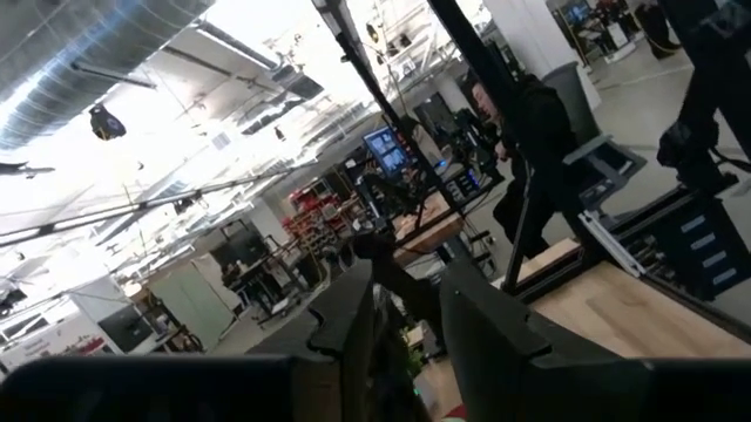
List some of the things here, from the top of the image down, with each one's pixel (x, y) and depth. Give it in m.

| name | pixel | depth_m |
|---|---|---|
| silver air duct | [76, 52] | 2.253 |
| computer monitor | [383, 143] | 3.263 |
| gray office chair | [614, 165] | 2.039 |
| black metal frame | [533, 194] | 0.774 |
| wooden workbench | [435, 205] | 2.269 |
| computer monitor | [245, 244] | 5.156 |
| black metal frame | [589, 253] | 0.785 |
| wooden workbench | [604, 305] | 0.665 |
| computer monitor | [127, 327] | 4.118 |

